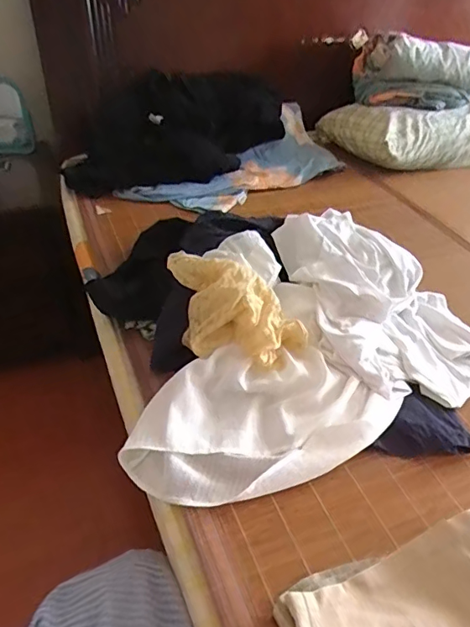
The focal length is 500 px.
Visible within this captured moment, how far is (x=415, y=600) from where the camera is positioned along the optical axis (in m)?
0.482

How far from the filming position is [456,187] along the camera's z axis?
4.231ft

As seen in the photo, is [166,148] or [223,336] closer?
[223,336]

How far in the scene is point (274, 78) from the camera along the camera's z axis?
1325mm

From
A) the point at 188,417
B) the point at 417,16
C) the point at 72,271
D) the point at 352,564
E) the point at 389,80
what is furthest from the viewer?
the point at 417,16

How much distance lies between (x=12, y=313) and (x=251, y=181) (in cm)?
68.0

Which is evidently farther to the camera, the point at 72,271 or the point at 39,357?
the point at 39,357

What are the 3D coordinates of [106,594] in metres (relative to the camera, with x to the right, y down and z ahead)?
(-0.138, 0.300, 0.534)

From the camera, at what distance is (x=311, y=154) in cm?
131.6

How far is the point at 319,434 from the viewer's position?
0.624 meters

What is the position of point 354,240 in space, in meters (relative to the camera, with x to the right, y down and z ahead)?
(0.209, -0.127, 0.873)

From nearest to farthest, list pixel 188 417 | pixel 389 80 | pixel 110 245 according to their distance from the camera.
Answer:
pixel 188 417
pixel 110 245
pixel 389 80

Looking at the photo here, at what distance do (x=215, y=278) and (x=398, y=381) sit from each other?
29.3cm

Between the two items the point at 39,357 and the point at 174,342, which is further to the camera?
the point at 39,357

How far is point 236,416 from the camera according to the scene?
665 millimetres

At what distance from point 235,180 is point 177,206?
16.4 centimetres

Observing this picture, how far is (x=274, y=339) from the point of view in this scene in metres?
0.696

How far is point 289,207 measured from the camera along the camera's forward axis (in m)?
1.167

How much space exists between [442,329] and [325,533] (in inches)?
16.15

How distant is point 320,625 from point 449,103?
4.414ft

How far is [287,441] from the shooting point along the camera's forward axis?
0.619m

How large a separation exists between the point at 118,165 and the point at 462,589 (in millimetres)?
998

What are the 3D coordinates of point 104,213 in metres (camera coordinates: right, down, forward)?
(-0.271, -0.206, 1.037)
